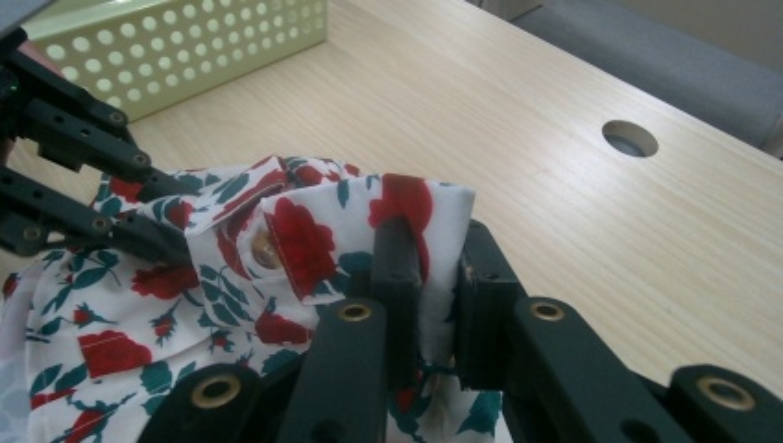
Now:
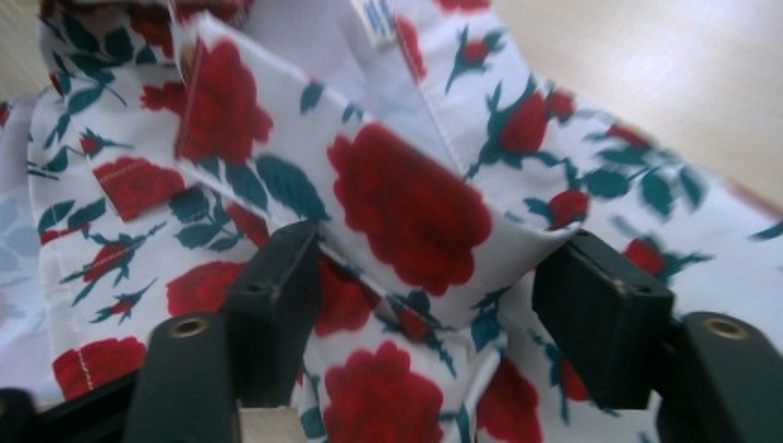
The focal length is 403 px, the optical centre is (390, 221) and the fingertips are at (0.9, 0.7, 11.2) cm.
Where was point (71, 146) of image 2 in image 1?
[65, 317]
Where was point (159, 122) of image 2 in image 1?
[143, 303]
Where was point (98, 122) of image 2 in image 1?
[95, 298]
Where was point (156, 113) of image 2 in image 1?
[142, 295]
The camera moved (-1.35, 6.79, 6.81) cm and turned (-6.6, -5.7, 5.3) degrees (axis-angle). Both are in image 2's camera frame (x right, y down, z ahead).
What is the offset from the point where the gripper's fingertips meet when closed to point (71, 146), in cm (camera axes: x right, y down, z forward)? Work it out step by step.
In image 1: (65, 317)
Lens distortion: small
With the camera's turn undone = (65, 317) rotated by (6.6, 5.7, -5.3) degrees = (140, 289)
Disparity in y = 289 - 146 = 143 px
Pixels from centre = 289 - 221 = 68 px
Depth = (focal length * move down - pixels from centre * move ahead) / disparity = (403 * 6.79 - 68 * 6.81) / 143 = (2736.37 - 463.08) / 143 = 2273.29 / 143 = 15.9 cm
Right of the camera: about -12.8 cm
Down from the camera: about -3.0 cm
From the fingertips = (right, down, depth) - fingertips = (-12.8, -3.0, 15.9) - (0.9, 0.7, 11.2) = (-13.7, -3.7, 4.7) cm
Is that point where the fingertips would close? no
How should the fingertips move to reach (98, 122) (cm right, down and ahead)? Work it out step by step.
In image 1: (95, 298)
Lens distortion: small
With the camera's turn undone = (95, 298) rotated by (6.6, 5.7, -5.3) degrees = (162, 270)
Disparity in y = 270 - 122 = 148 px
Pixels from centre = 270 - 221 = 49 px
Depth = (focal length * move down - pixels from centre * move ahead) / disparity = (403 * 6.79 - 49 * 6.81) / 148 = (2736.37 - 333.69) / 148 = 2402.68 / 148 = 16.2 cm
Right of the camera = (x - centre x) * depth / focal length = (98 - 390) * 16.2 / 403 = -11.7 cm
Down from the camera = (y - centre y) * depth / focal length = (122 - 221) * 16.2 / 403 = -4.0 cm
From the fingertips = (right, down, depth) - fingertips = (-11.7, -4.0, 16.2) - (0.9, 0.7, 11.2) = (-12.6, -4.7, 5.0) cm
Is that point where the fingertips would close? no
